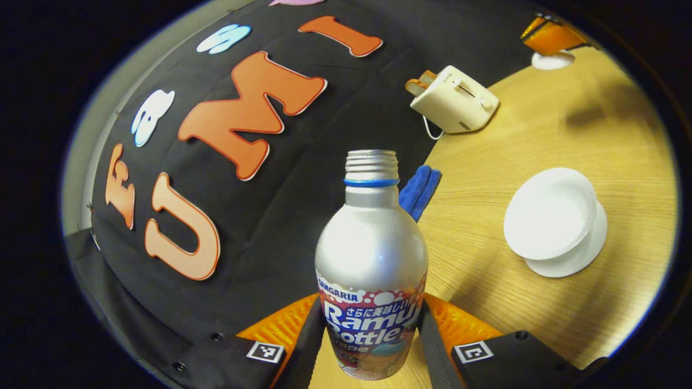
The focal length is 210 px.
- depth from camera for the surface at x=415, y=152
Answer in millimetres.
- Around 573 mm.
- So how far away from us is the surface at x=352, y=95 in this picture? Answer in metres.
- The camera is 0.520 m from the surface at x=352, y=95.
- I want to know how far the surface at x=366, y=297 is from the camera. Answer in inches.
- Estimated at 3.2 in.
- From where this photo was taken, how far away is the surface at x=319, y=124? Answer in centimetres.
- Depth: 49.5 cm.
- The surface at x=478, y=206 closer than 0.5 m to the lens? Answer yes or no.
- Yes
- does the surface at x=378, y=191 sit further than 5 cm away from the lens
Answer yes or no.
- Yes
